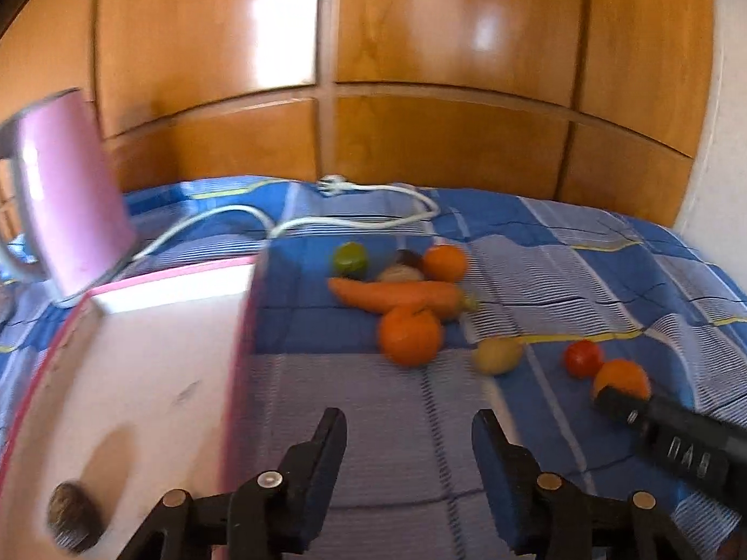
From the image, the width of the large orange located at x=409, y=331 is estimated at 1.6 inches.
